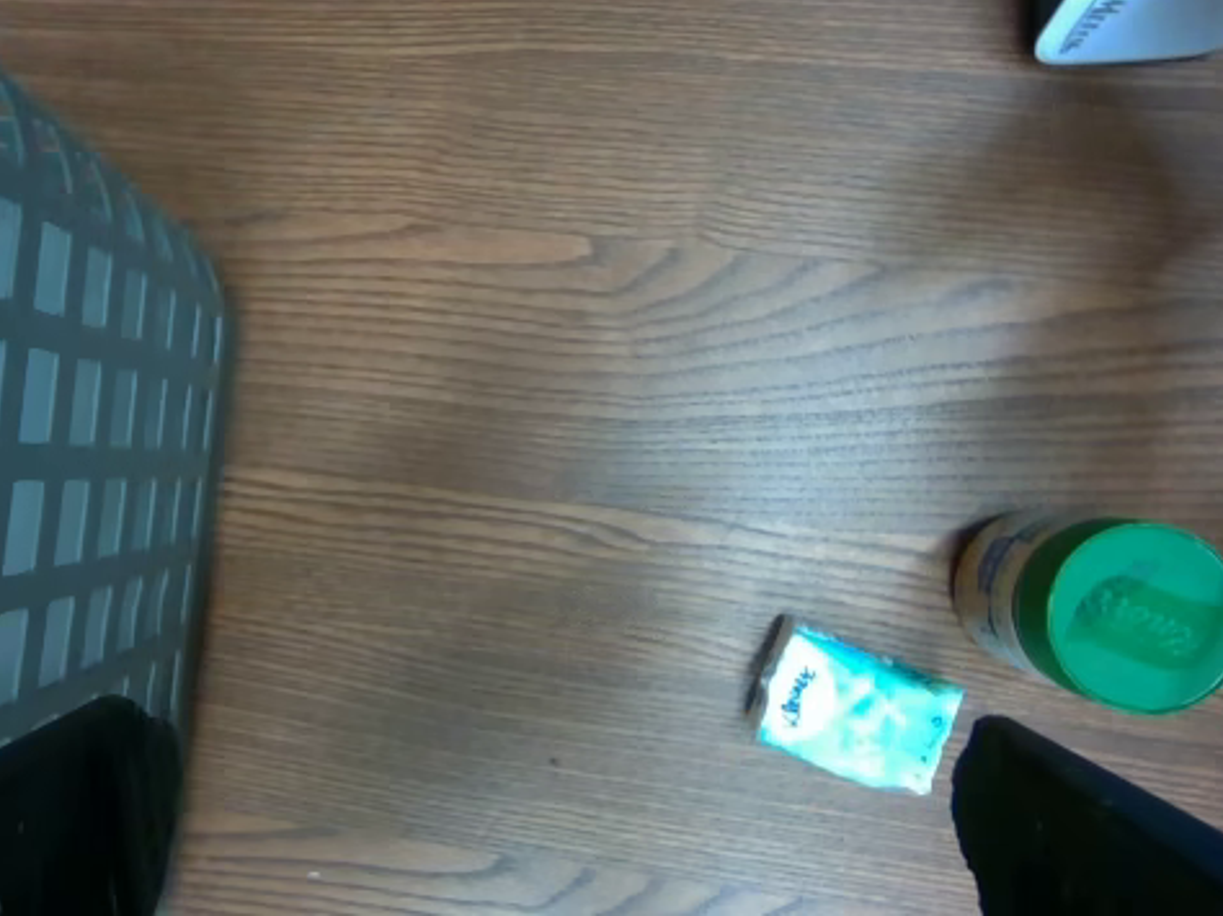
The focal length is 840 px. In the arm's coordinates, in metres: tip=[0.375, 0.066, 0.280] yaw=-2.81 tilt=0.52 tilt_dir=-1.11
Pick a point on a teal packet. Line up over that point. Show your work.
Teal packet: at (850, 710)
Spot straight below the gripper: (598, 564)
Offset right in the picture ≈ 0.106 m
Offset up in the picture ≈ -0.055 m
Picture right, in the arm's axes = (cos(yaw), sin(yaw)) = (cos(-2.81), sin(-2.81)) = (-0.946, -0.326)
Picture up, in the arm's axes = (-sin(yaw), cos(yaw)) = (0.326, -0.946)
Move = offset right × picture right + offset up × picture up = 0.106 × (-0.946, -0.326) + (-0.055) × (0.326, -0.946) = (-0.118, 0.017) m
Goal = tip + move = (0.375, 0.066) + (-0.118, 0.017) = (0.257, 0.083) m
Distance to move = √((-0.118)² + 0.017²) = 0.119 m
Lined up before the move (within 0.02 m)? 0.119 ≥ 0.02, so no
